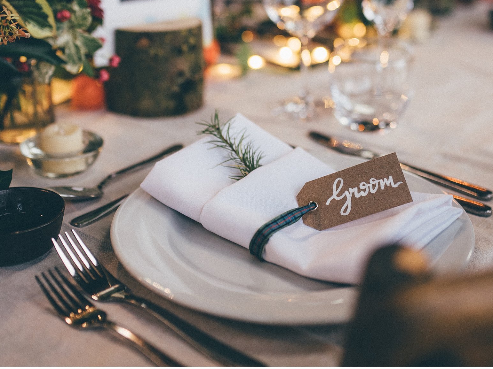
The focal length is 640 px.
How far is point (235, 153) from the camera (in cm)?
54.3
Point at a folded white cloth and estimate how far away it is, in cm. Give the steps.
Position in the image: (278, 198)
Endpoints: (148, 174), (432, 239)
Size in the image = sqrt((432 - 148)^2 + (239 - 174)^2) = 291 px
Physical size: about 21.1 cm
Depth = focal length * physical size / size in the image = 640 * 21.1 / 291 = 46.4 cm
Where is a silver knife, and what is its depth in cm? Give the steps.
Position in the image: (405, 166)
Endpoints: (309, 134), (491, 196)
Size in the image = sqrt((491 - 309)^2 + (196 - 134)^2) = 192 px
Physical size: about 18.1 cm
Depth = focal length * physical size / size in the image = 640 * 18.1 / 192 = 60.3 cm
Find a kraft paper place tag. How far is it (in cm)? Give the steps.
Position in the image: (355, 193)
Endpoints: (302, 217), (403, 177)
Size in the image = sqrt((403 - 302)^2 + (217 - 177)^2) = 109 px
Physical size: about 8.1 cm
Depth = focal length * physical size / size in the image = 640 * 8.1 / 109 = 47.6 cm
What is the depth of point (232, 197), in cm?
47.4
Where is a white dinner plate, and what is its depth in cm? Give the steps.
Position in the image: (241, 272)
Endpoints: (120, 259), (459, 269)
Size in the image = sqrt((459 - 120)^2 + (269 - 259)^2) = 339 px
Physical size: about 22.6 cm
Depth = focal length * physical size / size in the image = 640 * 22.6 / 339 = 42.7 cm
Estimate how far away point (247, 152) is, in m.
0.54
